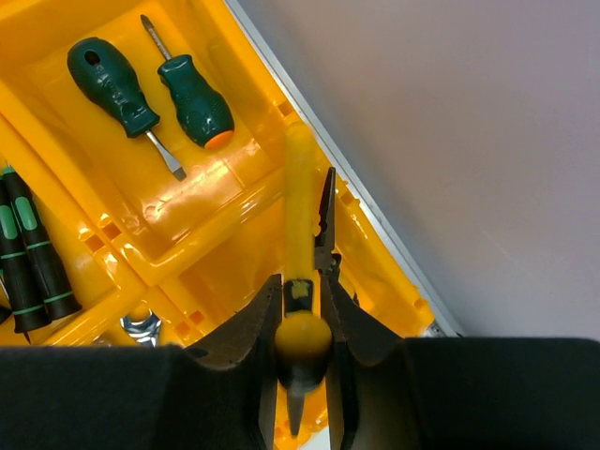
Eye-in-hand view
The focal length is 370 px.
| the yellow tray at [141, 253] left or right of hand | left |
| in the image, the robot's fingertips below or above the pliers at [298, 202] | below |
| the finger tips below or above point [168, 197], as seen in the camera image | below |
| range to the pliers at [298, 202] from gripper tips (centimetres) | 3 |
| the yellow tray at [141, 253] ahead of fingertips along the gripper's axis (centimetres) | 3 |
